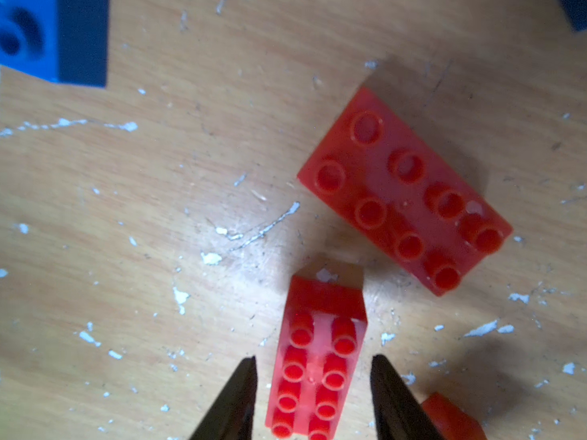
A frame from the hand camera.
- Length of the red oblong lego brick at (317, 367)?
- about 63 millimeters
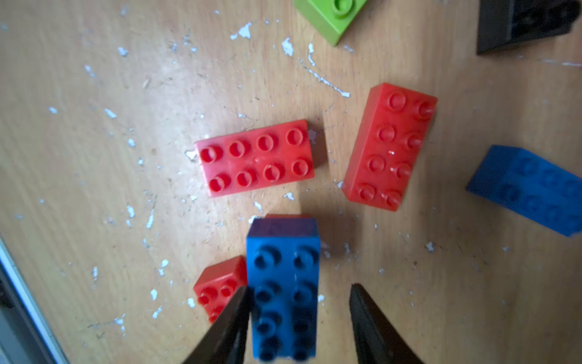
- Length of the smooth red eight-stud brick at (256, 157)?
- about 62 millimeters
